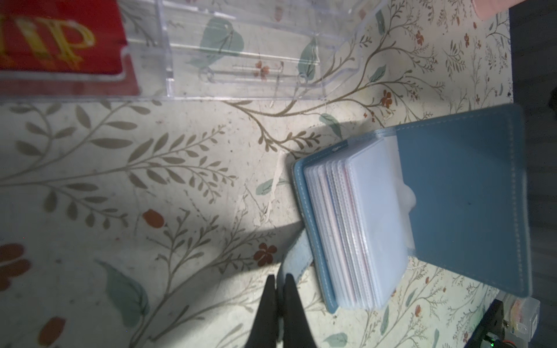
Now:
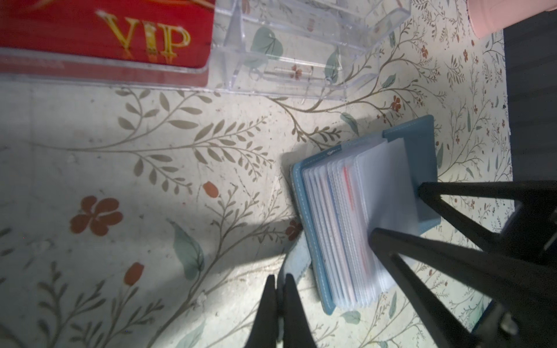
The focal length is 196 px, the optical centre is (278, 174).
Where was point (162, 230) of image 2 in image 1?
[89, 274]
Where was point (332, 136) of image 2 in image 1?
[310, 142]
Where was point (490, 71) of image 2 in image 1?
[493, 56]
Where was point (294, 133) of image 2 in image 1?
[261, 142]
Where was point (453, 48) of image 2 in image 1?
[453, 33]
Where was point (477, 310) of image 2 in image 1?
[478, 313]
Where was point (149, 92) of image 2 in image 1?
[60, 106]
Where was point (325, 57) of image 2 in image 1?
[298, 50]
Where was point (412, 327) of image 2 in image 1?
[407, 340]
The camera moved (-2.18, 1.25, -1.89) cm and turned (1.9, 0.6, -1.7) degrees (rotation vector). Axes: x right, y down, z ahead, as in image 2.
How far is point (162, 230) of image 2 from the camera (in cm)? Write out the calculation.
In image 1: (89, 274)
Lens distortion: small, but non-square pixels can throw off triangulation
Estimated depth ≈ 9.6 cm
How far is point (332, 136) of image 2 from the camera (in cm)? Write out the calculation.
In image 1: (310, 142)
Lens distortion: small
Without the rotation = (310, 142) rotated by (-1.9, -0.6, 1.7) degrees = (309, 150)
Disparity in x = 309 − 332 = -23 px
Pixels from centre = 309 − 278 = 31 px
Depth = (focal length × move right − pixels from centre × move ahead) ÷ disparity = (196 × (-2.18) − 31 × (-1.89)) ÷ (-23) = (-427.28 − (-58.59)) ÷ (-23) = -368.69 ÷ (-23) = 16.0 cm
